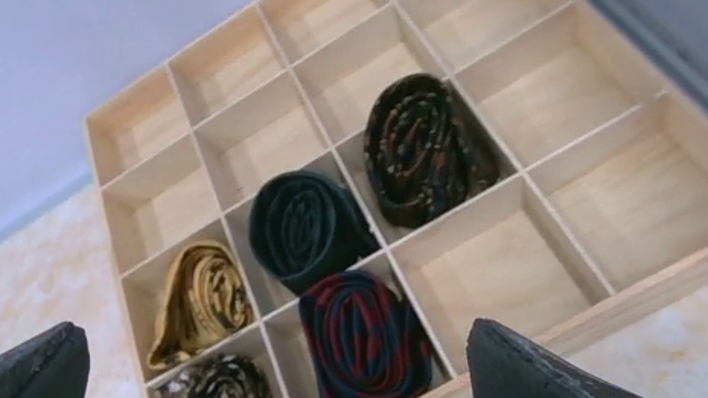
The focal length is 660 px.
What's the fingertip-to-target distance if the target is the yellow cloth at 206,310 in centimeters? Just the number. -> 36.6
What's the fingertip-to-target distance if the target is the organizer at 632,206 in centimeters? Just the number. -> 39.5
